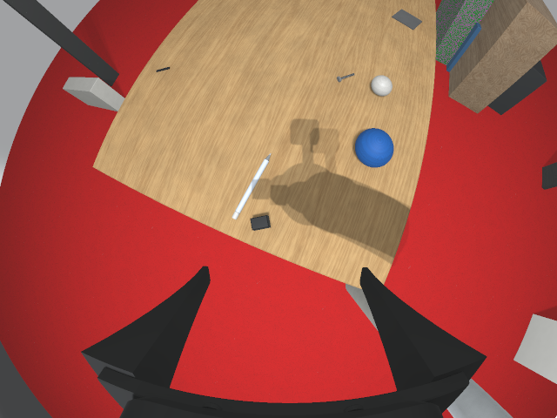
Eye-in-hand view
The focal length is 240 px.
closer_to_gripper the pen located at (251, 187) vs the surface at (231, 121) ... pen located at (251, 187)
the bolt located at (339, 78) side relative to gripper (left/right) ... right
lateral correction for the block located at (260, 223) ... left
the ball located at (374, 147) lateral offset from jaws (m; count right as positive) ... 0.136
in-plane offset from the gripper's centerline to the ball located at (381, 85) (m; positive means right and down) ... [0.179, -0.186]
